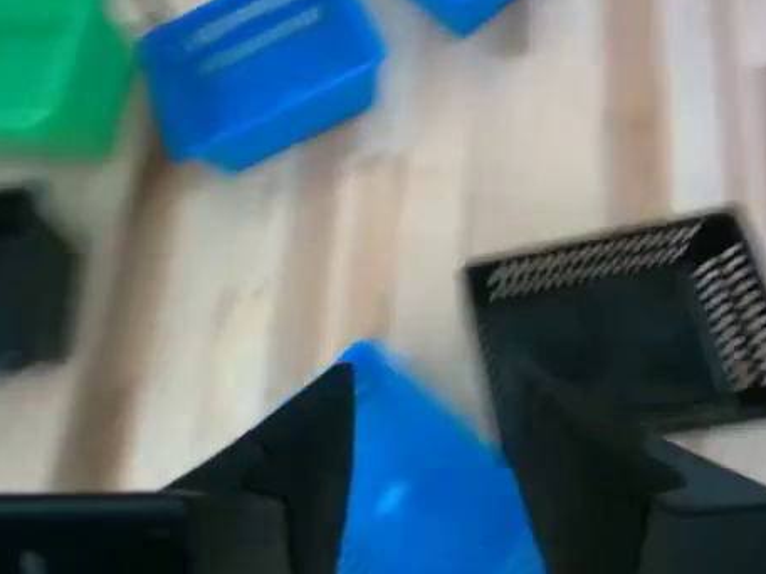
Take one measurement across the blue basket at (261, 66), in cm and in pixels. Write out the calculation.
Physical span ≈ 16.5 cm
Edge pixels: (157, 119), (367, 16)
Span in the image = √((367 − 157)² + (119 − 16)²) = 234 px
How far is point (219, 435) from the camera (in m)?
0.37
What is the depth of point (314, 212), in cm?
40.2
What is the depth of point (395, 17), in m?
0.44
